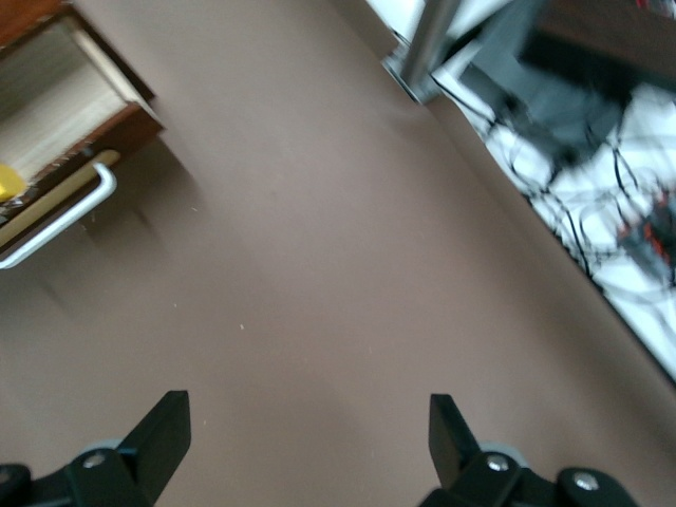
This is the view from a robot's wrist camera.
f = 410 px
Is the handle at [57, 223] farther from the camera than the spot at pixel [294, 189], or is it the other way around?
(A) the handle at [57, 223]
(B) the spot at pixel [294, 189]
B
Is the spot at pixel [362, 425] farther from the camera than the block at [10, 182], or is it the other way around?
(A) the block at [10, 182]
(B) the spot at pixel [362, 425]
B
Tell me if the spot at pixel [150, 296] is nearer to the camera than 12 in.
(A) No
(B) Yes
A
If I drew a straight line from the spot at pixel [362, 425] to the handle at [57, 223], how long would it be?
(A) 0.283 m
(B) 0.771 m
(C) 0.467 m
C
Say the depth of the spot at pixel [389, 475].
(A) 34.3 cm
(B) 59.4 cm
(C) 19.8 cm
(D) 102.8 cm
B
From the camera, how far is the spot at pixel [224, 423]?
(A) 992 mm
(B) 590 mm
B
